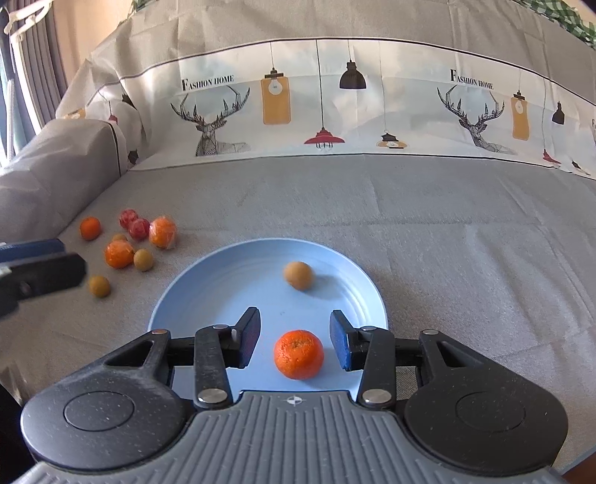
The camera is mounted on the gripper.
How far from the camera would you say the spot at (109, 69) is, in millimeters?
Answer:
It's 495 millimeters away.
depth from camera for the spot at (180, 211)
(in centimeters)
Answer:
40.5 centimeters, roughly.
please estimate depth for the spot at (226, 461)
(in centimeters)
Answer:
Maybe 3.8 centimeters.
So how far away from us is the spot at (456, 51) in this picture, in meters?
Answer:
I'd estimate 0.441 meters.
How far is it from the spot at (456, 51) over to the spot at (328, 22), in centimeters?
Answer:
Looks like 30.1 centimeters.
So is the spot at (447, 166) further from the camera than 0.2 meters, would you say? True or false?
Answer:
True.
